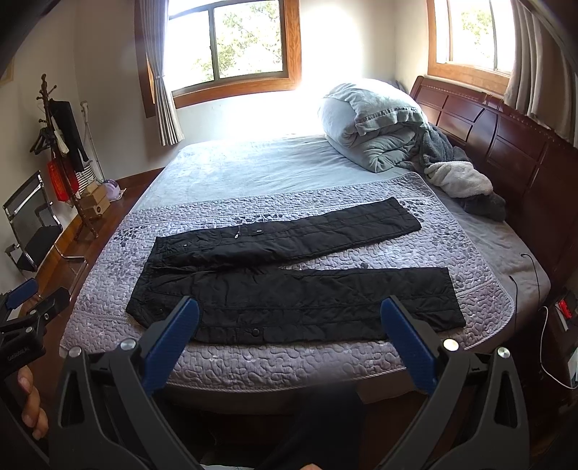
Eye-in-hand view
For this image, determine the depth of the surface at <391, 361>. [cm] 40.6 centimetres.
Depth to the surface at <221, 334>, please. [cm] 47.1 centimetres.
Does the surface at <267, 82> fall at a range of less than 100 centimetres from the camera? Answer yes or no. No.
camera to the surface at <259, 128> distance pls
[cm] 205.1 centimetres.
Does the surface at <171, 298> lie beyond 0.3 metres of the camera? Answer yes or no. Yes.
